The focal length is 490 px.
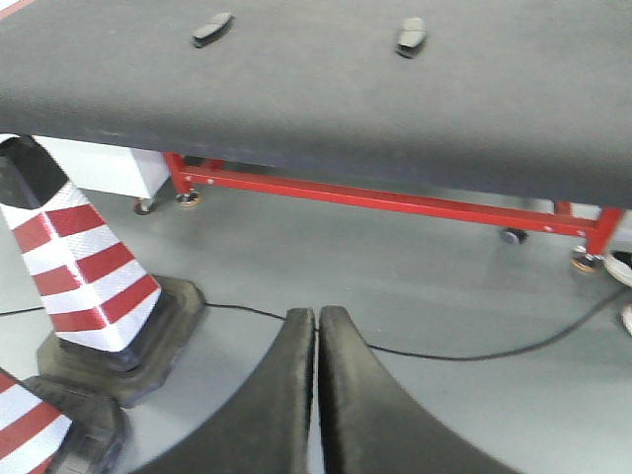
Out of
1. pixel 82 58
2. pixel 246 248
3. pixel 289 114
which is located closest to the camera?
pixel 289 114

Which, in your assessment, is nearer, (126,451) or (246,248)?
(126,451)

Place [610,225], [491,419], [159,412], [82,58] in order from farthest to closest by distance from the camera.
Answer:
[610,225] → [159,412] → [491,419] → [82,58]

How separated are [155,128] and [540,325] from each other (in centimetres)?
110.6

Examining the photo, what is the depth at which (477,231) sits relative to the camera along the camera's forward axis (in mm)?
1554

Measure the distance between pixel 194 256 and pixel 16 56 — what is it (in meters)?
0.90

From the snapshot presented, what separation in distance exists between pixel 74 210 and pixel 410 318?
0.88 m

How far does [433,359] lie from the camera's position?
1247mm

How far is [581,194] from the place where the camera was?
54.1 centimetres

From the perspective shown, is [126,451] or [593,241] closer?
[126,451]

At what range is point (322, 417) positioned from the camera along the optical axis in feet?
0.35

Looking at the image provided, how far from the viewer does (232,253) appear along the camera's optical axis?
157.2 cm

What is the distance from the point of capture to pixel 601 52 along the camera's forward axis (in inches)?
25.19

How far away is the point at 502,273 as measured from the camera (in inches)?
56.28

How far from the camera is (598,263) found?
1.44 meters

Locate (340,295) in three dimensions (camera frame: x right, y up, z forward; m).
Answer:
(0.067, -0.216, 1.415)

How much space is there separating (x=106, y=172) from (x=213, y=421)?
1755mm

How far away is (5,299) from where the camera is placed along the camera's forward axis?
1498 mm

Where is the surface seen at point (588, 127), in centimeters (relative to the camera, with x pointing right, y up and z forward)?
(29.5, 10.2, 53.7)

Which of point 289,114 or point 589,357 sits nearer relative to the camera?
point 289,114

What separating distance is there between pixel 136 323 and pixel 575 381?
3.583 feet

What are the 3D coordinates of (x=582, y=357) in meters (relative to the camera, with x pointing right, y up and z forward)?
(0.655, -0.338, 1.221)

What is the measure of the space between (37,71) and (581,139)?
0.73m
